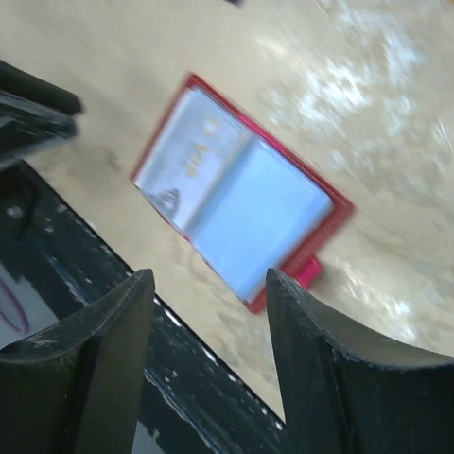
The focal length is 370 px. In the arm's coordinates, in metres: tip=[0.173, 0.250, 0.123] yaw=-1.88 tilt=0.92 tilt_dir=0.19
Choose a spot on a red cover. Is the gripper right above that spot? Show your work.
Red cover: at (294, 265)
Spot straight below the gripper: (299, 246)
Offset right in the picture ≈ -0.003 m
Offset up in the picture ≈ -0.013 m
Picture right, in the arm's axes = (cos(yaw), sin(yaw)) = (cos(-1.88), sin(-1.88)) = (-0.304, -0.953)
Picture up, in the arm's axes = (-sin(yaw), cos(yaw)) = (0.953, -0.304)
Move = offset right × picture right + offset up × picture up = -0.003 × (-0.304, -0.953) + (-0.013) × (0.953, -0.304) = (-0.011, 0.007) m
Goal = tip + move = (0.173, 0.250) + (-0.011, 0.007) = (0.162, 0.257) m
Length of the move = √((-0.011)² + 0.007²) = 0.013 m
Lined up (within 0.02 m)? 0.013 < 0.02, so yes
